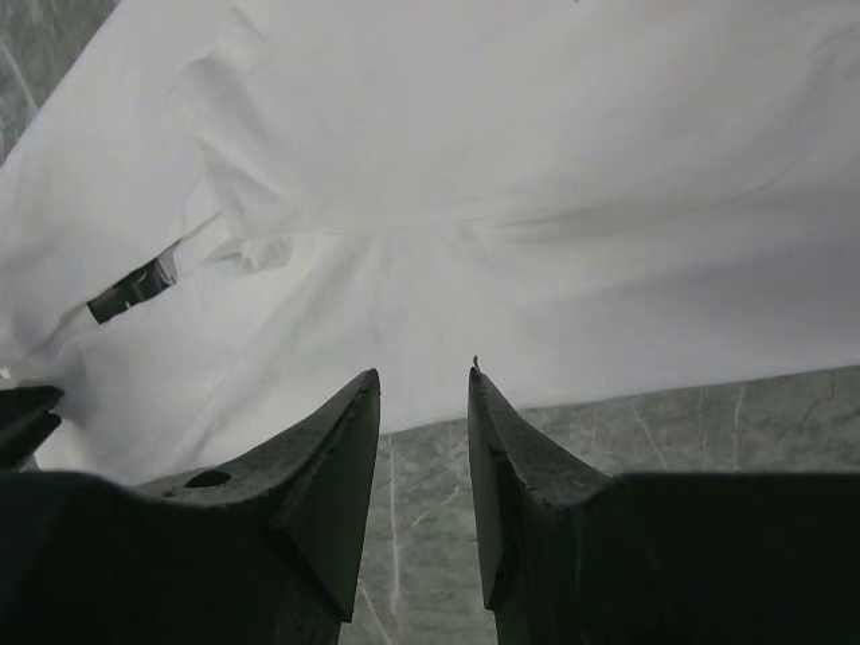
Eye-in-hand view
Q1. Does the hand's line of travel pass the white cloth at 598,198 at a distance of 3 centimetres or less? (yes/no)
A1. no

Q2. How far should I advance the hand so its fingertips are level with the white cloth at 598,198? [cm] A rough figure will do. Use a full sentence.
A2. The white cloth at 598,198 lies ahead of the gripper tips, along the gripper axis, by 7 centimetres.

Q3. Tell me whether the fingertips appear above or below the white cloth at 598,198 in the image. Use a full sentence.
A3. In the image, the fingertips are below the white cloth at 598,198.

